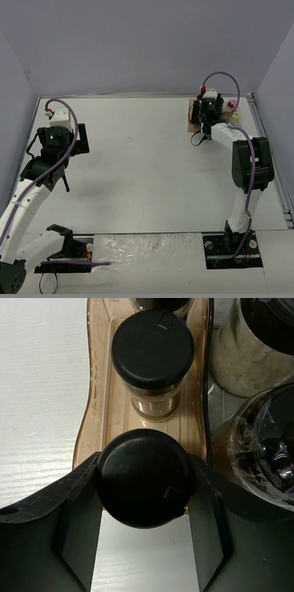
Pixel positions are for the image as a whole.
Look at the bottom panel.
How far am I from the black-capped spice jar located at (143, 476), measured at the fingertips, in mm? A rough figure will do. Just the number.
30

